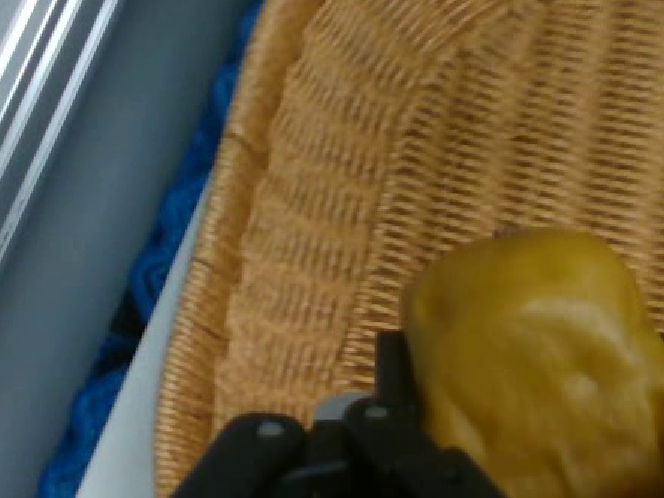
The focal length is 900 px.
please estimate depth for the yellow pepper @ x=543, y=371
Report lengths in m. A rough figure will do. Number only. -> 0.15
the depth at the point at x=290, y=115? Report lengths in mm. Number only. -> 361
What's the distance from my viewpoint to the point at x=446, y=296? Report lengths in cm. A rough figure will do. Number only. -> 16
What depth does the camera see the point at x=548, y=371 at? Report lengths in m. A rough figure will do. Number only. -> 0.15
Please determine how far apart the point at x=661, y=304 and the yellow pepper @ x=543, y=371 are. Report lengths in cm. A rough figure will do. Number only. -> 21
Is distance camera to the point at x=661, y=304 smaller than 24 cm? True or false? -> false
